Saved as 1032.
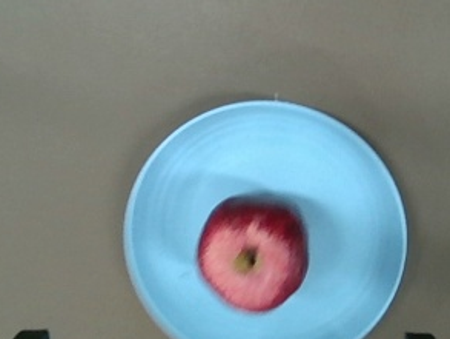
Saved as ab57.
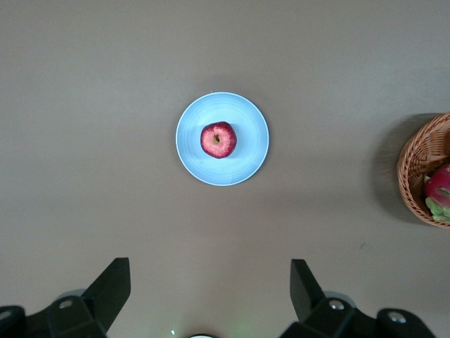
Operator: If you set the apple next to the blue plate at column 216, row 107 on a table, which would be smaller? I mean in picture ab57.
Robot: the apple
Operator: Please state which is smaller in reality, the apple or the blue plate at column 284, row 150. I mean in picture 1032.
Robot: the apple
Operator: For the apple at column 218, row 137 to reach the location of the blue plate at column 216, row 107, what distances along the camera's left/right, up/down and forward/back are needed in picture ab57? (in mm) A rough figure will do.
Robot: left: 7mm / up: 73mm / forward: 63mm
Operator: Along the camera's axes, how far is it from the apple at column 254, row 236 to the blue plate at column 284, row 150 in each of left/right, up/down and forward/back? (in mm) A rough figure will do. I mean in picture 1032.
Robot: right: 21mm / up: 50mm / forward: 70mm
